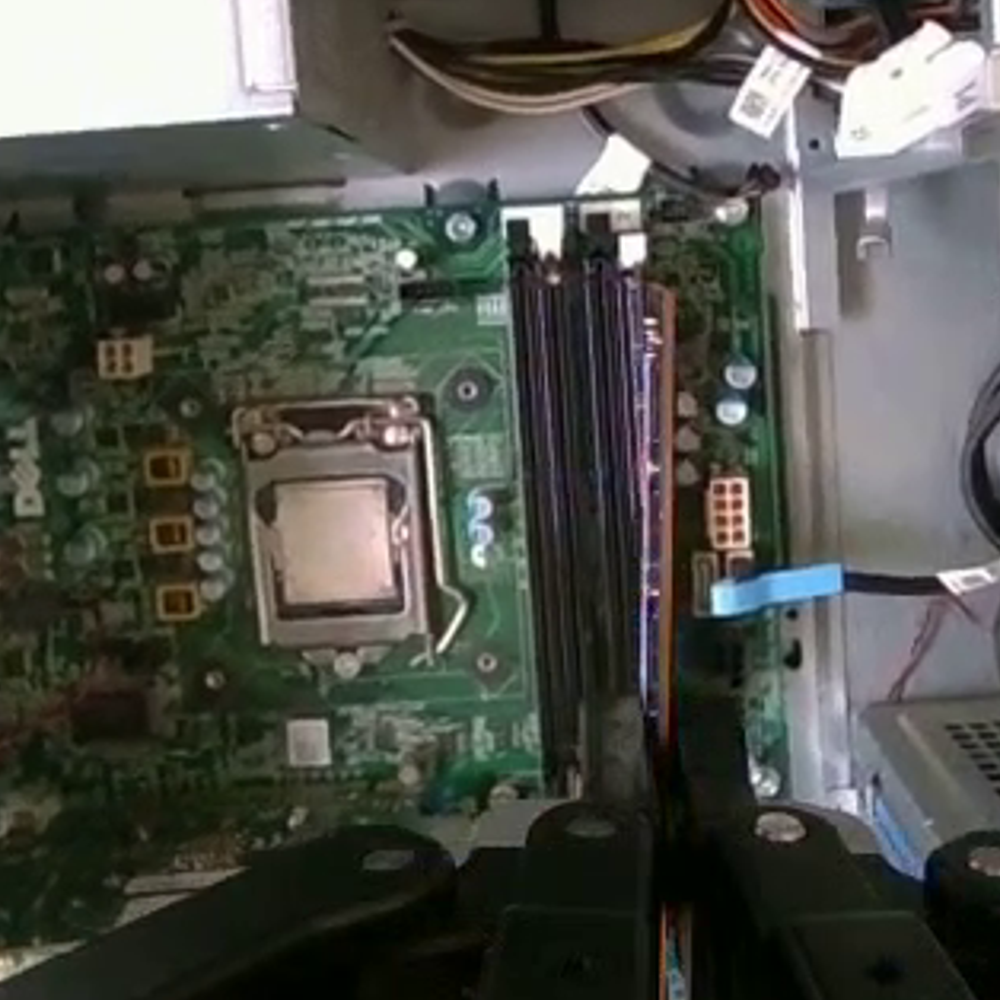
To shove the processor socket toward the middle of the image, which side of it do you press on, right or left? left
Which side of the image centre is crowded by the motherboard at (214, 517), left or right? left
